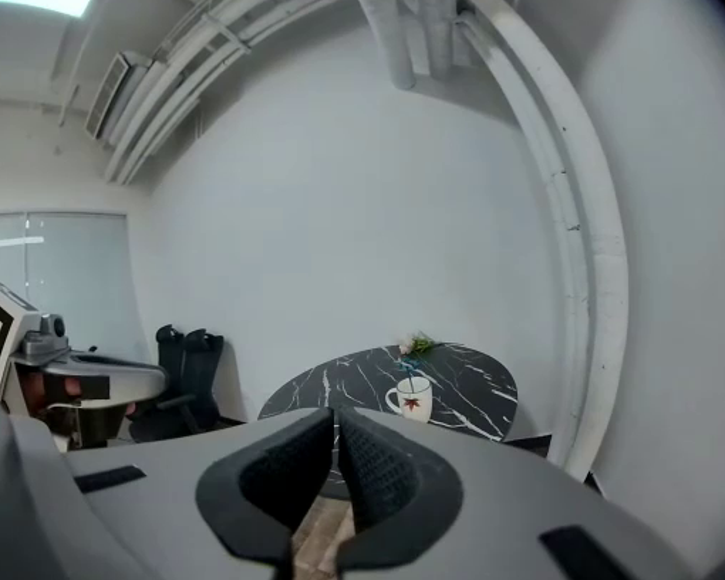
farther of the thin teal stick seen at <411, 370> and the cup seen at <411, 400>: the thin teal stick
distance camera to the surface at <465, 149>: 919 mm
the surface at <380, 186> depth estimate: 1056 mm
